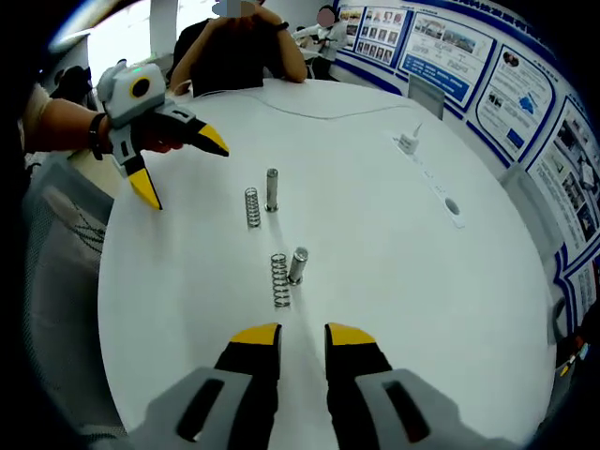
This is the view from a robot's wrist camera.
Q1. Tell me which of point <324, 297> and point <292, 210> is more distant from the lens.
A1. point <292, 210>

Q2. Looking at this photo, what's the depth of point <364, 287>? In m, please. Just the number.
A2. 0.199

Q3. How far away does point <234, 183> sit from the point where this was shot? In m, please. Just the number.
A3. 0.252

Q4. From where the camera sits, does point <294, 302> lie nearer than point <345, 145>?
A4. yes

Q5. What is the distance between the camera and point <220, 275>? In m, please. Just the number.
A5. 0.184

